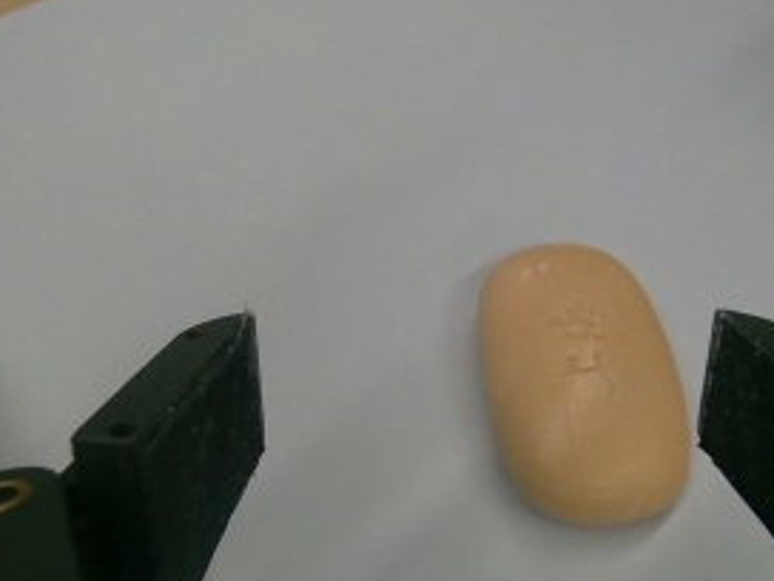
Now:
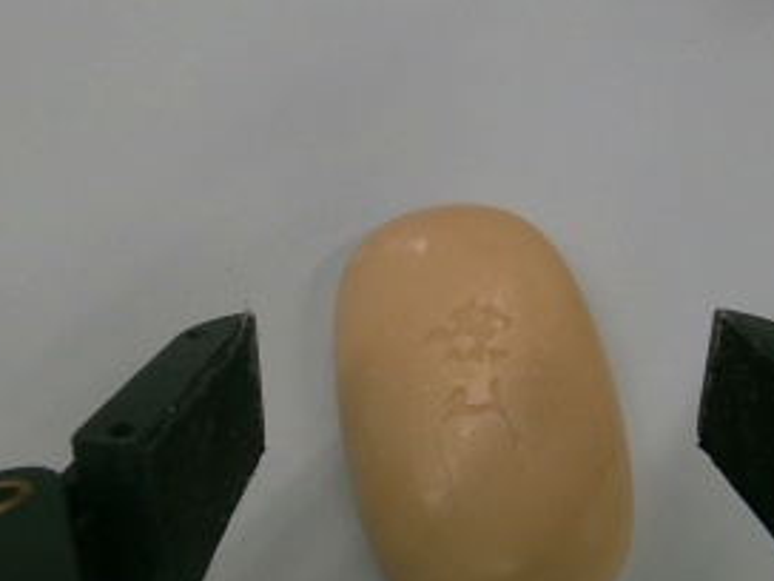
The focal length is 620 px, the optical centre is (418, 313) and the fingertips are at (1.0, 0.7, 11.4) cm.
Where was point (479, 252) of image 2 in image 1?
[582, 272]
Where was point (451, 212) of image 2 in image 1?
[560, 247]
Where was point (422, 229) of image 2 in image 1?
[540, 257]
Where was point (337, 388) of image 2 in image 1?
[480, 358]
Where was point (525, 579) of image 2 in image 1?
[615, 490]
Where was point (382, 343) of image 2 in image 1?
[516, 327]
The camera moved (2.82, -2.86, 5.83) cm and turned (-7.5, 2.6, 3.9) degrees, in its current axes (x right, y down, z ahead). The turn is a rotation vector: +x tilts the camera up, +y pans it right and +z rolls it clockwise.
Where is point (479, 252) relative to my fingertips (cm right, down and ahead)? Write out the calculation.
Match in image 1: (582, 272)
Lens distortion: small
Corrected for the turn = (582, 272) rotated by (7.5, -2.6, -3.9) degrees = (549, 180)
Parallax in y = 180 − 252 = -72 px
Pixels from centre = 180 − 313 = -133 px
Depth = (focal length × move down − pixels from centre × move ahead) ÷ parallax = (620 × (-2.86) − (-133) × 5.83) ÷ (-72) = (-1773.2 − (-775.39)) ÷ (-72) = -997.81 ÷ (-72) = 13.9 cm
Right of the camera = (x − centre x) × depth ÷ focal length = (479 − 418) × 13.9 ÷ 620 = 1.4 cm
Down from the camera = (y − centre y) × depth ÷ focal length = (252 − 313) × 13.9 ÷ 620 = -1.4 cm
From the fingertips = (right, down, depth) − fingertips = (1.4, -1.4, 13.9) − (1.0, 0.7, 11.4) = (0.4, -2.1, 2.5) cm
If I closed now, would that point be between the fingertips? no
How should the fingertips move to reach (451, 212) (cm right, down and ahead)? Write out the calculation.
Match in image 1: (560, 247)
Lens distortion: small
Corrected for the turn = (560, 247) rotated by (7.5, -2.6, -3.9) degrees = (526, 156)
Parallax in x = 526 − 451 = 75 px
Pixels from centre = 526 − 418 = 108 px
Depth = (focal length × move right − pixels from centre × move ahead) ÷ parallax = (620 × 2.82 − 108 × 5.83) ÷ 75 = (1748.4 − 629.64) ÷ 75 = 1118.76 ÷ 75 = 14.9 cm
Right of the camera = (x − centre x) × depth ÷ focal length = (451 − 418) × 14.9 ÷ 620 = 0.8 cm
Down from the camera = (y − centre y) × depth ÷ focal length = (212 − 313) × 14.9 ÷ 620 = -2.4 cm
From the fingertips = (right, down, depth) − fingertips = (0.8, -2.4, 14.9) − (1.0, 0.7, 11.4) = (-0.2, -3.1, 3.5) cm
If I closed now, would that point be between the fingertips? no
